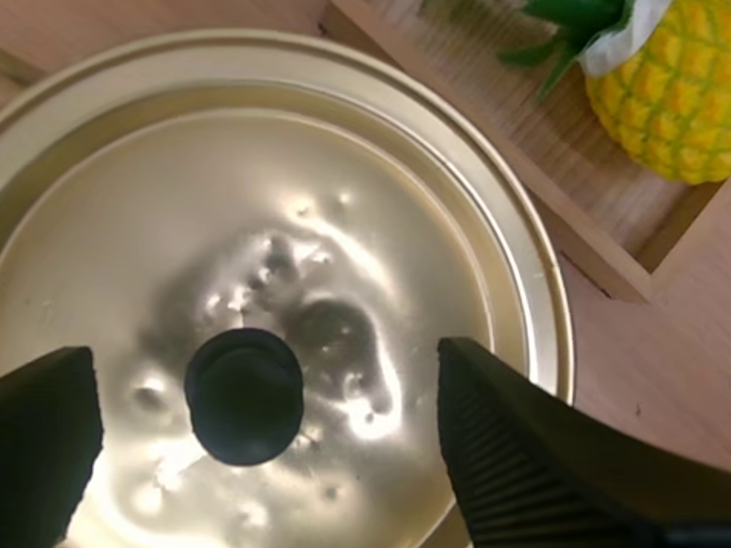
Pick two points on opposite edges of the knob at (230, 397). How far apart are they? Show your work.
Actual size ≈ 2.4 cm
Endpoints: (185, 397), (302, 397)
Size in the image = 302 − 185 = 117 px
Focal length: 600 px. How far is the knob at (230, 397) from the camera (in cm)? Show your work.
Distance from the camera = focal length × actual size / size in the image = 600 × 2.4 / 117 = 12.3 cm
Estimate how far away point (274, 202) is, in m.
0.149
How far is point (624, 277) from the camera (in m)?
0.219
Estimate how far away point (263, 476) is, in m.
0.144
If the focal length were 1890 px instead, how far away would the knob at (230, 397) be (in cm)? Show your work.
Distance from the camera = focal length × actual size / size in the image = 1890 × 2.4 / 117 = 38.8 cm
